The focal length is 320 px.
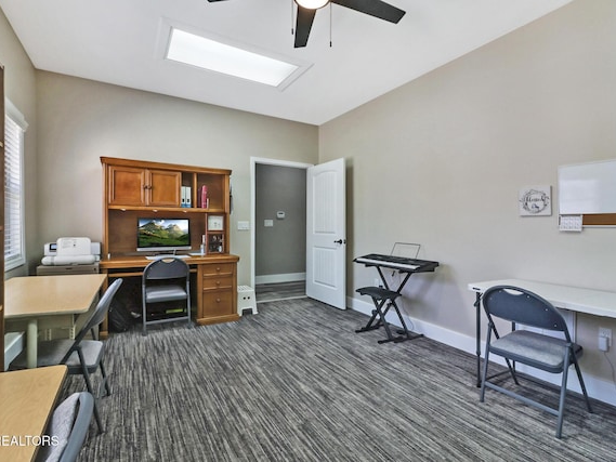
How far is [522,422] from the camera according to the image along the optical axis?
6.74ft

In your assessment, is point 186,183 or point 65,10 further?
point 186,183

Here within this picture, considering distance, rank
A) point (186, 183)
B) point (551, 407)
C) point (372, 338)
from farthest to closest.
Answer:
point (186, 183)
point (372, 338)
point (551, 407)

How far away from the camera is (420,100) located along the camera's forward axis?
361 centimetres

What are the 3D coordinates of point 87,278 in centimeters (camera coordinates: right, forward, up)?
(-186, 272, -40)

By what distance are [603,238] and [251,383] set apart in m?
2.79

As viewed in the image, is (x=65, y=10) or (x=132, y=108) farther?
(x=132, y=108)

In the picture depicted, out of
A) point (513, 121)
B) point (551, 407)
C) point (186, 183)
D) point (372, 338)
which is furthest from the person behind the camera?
point (186, 183)

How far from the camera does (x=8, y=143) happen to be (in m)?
2.88

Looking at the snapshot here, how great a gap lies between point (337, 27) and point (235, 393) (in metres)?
3.06

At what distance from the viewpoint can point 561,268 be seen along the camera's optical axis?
250 centimetres

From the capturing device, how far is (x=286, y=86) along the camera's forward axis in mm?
3880

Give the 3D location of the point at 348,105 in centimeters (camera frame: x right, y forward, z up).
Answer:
(56, 451, 175)

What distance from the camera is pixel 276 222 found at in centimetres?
687

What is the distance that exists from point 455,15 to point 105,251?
4087 mm

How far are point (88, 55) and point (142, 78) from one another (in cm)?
56

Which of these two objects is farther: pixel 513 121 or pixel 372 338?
pixel 372 338

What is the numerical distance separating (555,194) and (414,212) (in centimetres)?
139

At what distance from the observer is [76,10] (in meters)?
2.58

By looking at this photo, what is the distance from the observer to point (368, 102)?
435cm

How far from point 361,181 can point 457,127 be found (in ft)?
5.00

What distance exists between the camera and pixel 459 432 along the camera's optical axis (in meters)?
1.96

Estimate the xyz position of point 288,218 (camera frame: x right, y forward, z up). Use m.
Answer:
(-0.42, 6.99, 0.28)
